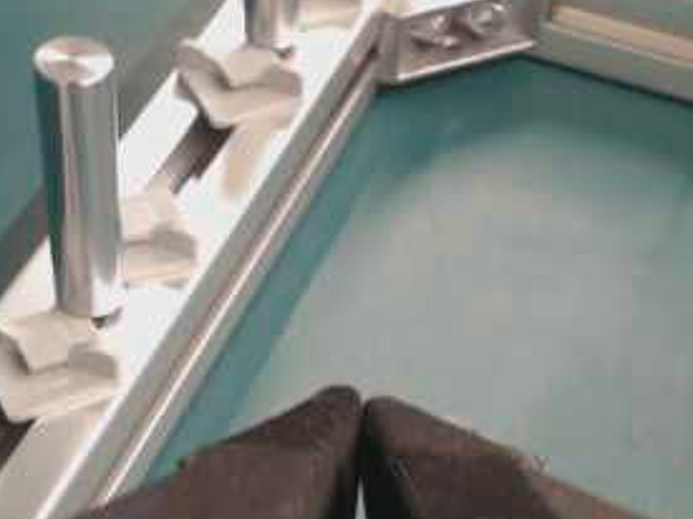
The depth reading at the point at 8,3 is 15 inches.
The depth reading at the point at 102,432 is 10 inches.
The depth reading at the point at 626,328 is 13 inches.
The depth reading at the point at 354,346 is 12 inches.
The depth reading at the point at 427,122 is 14 inches.
